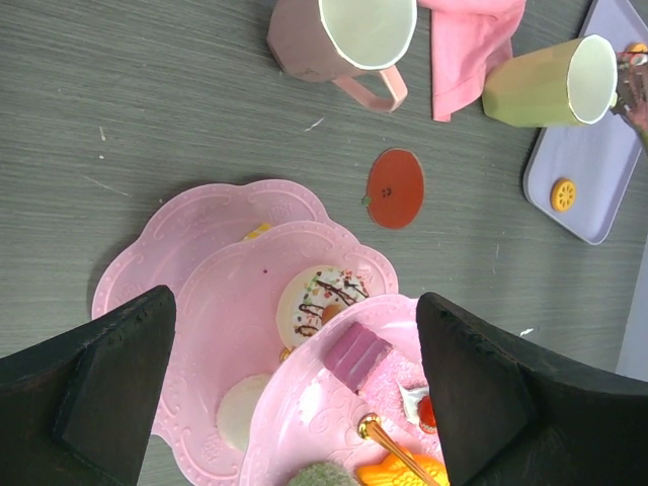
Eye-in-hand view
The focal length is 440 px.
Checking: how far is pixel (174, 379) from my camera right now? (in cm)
27.2 centimeters
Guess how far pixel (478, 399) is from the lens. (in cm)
9.9 centimeters
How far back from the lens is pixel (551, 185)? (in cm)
61.2 centimeters
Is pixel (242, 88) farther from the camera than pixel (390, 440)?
yes
